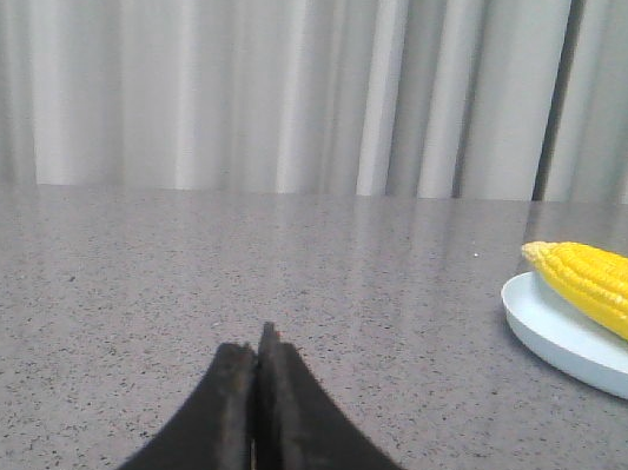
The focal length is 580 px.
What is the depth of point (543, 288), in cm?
44.1
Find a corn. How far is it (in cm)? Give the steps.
Position in the image: (594, 278)
Edge pixels: (572, 304), (605, 251)
Size in the image = sqrt((605 - 572)**2 + (304 - 251)**2) = 62 px
Real size ~ 4.3 cm
Depth = focal length * real size / size in the image = 580 * 4.3 / 62 = 40.2 cm
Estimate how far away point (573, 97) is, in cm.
73.5
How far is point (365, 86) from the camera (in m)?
0.72
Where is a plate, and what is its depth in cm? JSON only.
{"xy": [549, 313], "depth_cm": 41.7}
